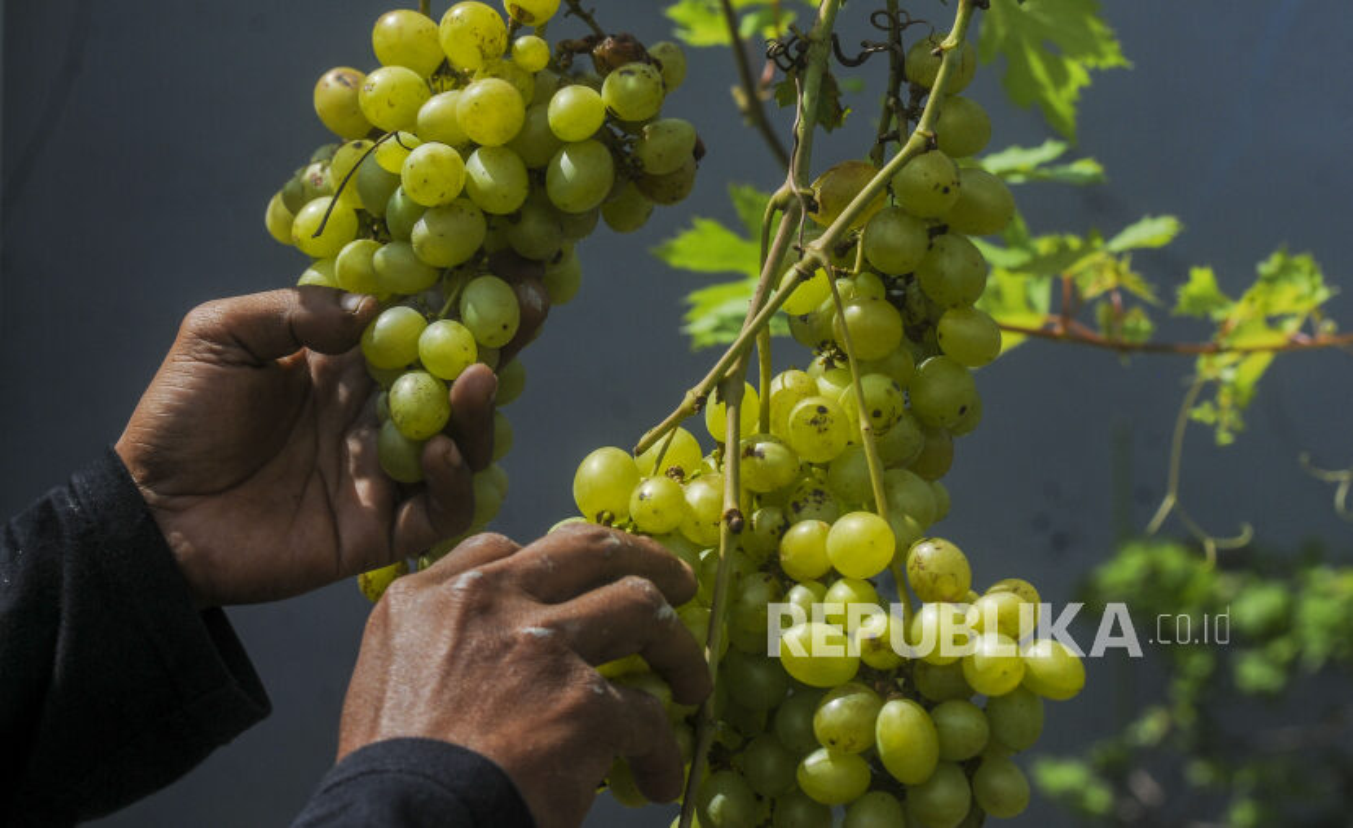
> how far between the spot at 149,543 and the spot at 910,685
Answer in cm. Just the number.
29.7
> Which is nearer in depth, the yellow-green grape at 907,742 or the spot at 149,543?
yellow-green grape at 907,742
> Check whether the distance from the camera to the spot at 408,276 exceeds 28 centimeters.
yep
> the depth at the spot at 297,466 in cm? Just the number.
76.5
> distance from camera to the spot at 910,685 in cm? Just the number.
59.8
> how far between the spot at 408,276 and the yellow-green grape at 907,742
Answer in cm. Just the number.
22.2
